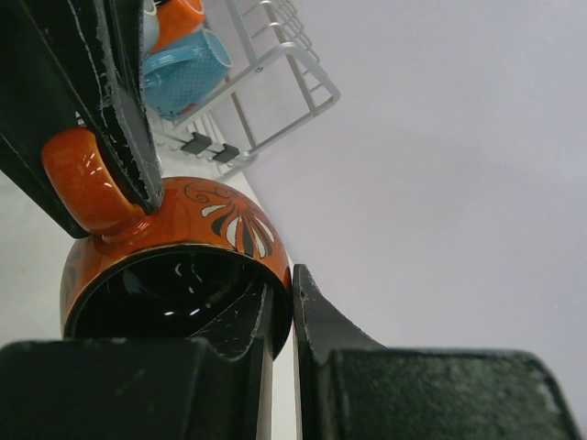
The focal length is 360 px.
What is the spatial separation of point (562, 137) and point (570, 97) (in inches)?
2.16

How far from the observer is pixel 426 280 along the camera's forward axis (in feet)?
2.089

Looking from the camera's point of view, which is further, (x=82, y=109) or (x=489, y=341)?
(x=489, y=341)

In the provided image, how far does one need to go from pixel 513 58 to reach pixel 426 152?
17.6cm

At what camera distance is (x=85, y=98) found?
8.7 centimetres

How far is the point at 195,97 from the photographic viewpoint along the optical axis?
0.446 metres

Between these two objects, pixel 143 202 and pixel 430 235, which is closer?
pixel 143 202

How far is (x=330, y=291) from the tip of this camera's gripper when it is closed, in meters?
0.566

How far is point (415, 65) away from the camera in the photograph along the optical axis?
0.557 m

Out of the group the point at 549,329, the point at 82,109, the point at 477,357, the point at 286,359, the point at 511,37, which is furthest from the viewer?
the point at 549,329

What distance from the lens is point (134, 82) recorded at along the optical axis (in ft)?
0.327

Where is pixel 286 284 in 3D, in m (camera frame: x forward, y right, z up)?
(0.119, -0.002, -0.020)

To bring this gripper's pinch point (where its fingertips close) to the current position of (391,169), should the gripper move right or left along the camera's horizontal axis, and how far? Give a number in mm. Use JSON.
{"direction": "right", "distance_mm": 169}

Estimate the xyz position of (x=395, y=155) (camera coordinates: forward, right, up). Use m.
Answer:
(0.600, 0.171, 0.113)

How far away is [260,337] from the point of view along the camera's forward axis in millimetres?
77

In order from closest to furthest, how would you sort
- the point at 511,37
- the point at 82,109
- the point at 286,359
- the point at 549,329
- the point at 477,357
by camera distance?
the point at 477,357 < the point at 82,109 < the point at 286,359 < the point at 511,37 < the point at 549,329

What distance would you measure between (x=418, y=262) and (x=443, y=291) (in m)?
0.068

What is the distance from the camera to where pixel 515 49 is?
514 mm

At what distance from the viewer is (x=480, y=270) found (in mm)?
605

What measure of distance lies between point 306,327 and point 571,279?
65.6cm

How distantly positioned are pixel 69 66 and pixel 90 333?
8.7 centimetres

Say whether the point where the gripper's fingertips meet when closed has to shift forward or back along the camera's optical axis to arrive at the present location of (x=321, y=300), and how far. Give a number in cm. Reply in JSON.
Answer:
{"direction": "back", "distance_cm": 4.4}

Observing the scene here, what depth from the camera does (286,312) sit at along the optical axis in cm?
9.7

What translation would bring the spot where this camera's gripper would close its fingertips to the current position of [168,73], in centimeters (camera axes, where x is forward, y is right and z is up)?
(26.4, -14.1, 19.3)

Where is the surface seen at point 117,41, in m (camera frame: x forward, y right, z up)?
(0.093, -0.046, 0.047)

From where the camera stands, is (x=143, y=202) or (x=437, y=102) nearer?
(x=143, y=202)

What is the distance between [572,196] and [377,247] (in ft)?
1.000
